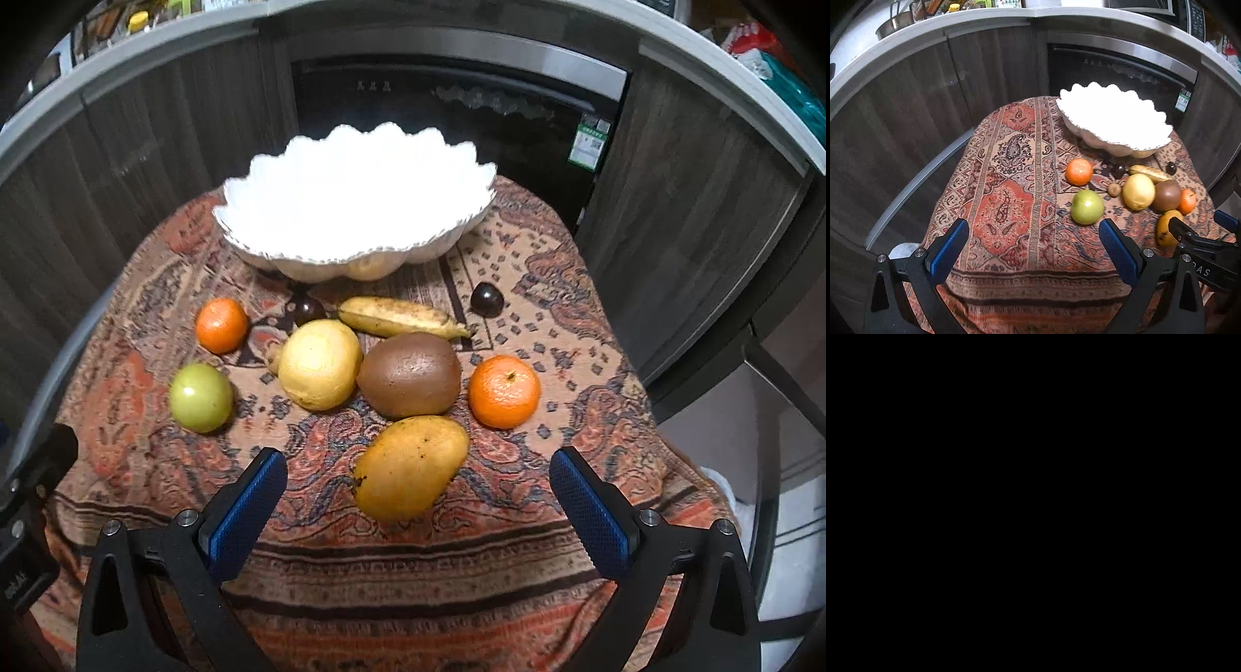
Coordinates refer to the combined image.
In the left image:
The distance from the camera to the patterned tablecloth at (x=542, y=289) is 27.7 centimeters.
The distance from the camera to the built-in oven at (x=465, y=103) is 37.1 centimeters.
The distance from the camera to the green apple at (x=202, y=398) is 17.3 centimeters.
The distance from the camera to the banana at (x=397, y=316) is 22.8 centimeters.
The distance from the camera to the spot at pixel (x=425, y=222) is 31.2 centimeters.
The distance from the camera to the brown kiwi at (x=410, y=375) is 17.7 centimeters.
